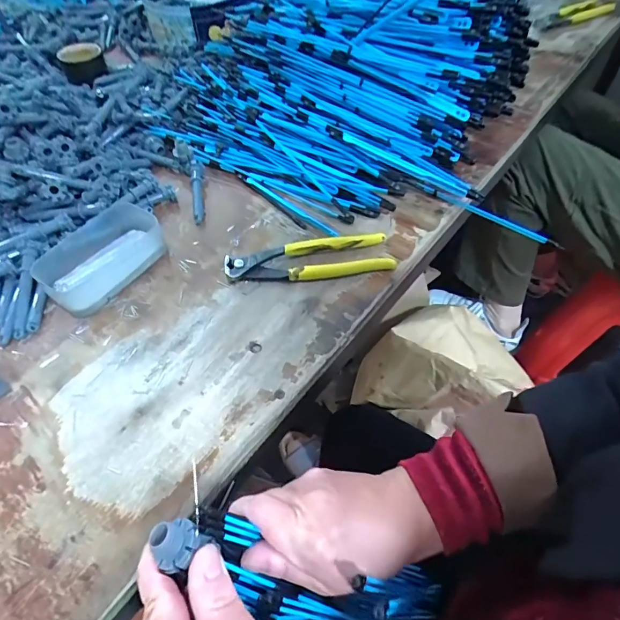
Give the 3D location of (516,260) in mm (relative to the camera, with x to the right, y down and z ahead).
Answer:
(419, -100, 858)

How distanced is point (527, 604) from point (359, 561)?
108 millimetres

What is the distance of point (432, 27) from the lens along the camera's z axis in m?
0.457

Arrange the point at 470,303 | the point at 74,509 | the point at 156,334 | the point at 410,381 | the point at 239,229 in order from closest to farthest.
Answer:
the point at 74,509 → the point at 156,334 → the point at 239,229 → the point at 410,381 → the point at 470,303

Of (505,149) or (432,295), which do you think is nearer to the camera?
(505,149)

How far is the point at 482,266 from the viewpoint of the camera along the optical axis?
3.001ft

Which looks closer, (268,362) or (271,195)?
(268,362)

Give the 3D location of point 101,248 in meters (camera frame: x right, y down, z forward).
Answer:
(-0.226, -0.067, 0.458)

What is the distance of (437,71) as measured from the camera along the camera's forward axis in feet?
1.467

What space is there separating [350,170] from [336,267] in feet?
0.452

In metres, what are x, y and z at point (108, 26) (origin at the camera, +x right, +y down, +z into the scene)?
(-0.402, -0.567, 0.843)

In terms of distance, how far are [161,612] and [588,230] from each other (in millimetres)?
781

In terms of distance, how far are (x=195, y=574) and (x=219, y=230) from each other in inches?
13.52

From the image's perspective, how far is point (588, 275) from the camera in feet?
3.632

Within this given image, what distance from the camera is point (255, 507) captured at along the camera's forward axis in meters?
0.246

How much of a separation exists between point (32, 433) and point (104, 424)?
54 millimetres

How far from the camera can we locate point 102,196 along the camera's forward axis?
0.440m

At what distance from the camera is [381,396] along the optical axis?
0.720m

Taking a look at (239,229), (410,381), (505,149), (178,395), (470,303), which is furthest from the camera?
(470,303)

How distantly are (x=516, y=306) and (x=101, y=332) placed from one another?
86.7 cm

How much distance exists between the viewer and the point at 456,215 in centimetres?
46.7

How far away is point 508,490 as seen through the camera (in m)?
0.260

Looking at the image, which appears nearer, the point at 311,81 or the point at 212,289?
the point at 212,289
